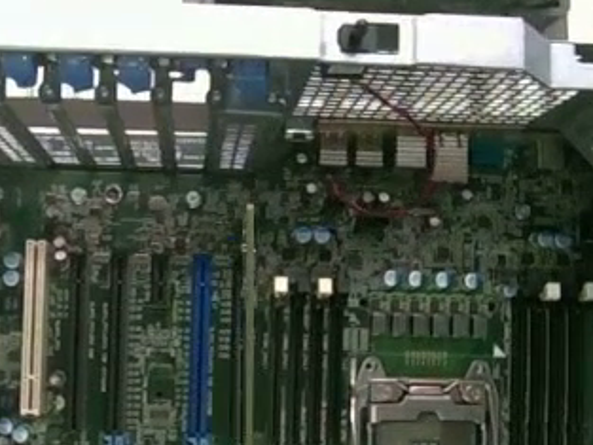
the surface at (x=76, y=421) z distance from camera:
348 millimetres
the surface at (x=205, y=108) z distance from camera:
286 millimetres
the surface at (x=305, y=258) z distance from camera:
385 millimetres
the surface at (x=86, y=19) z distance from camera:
234 millimetres
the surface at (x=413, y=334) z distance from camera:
383 millimetres
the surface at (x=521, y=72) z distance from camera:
259 millimetres
